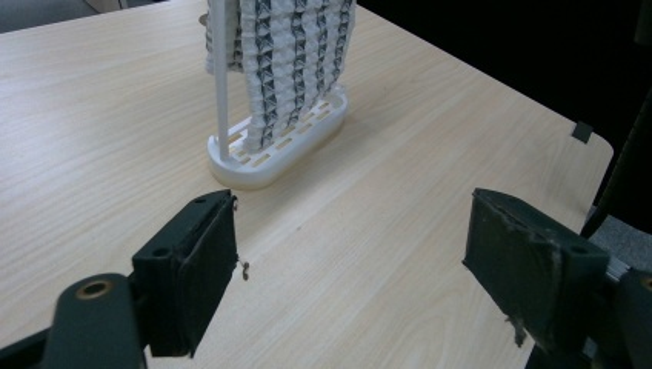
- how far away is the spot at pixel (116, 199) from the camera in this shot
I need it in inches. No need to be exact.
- 10 in
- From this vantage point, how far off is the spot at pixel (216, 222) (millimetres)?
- 80 mm
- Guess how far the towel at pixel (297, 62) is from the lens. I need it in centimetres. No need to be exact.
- 24 cm
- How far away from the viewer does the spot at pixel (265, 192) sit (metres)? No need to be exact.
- 0.29 m
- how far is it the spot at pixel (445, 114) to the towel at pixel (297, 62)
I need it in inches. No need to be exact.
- 10 in
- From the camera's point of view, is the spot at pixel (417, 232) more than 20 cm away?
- yes
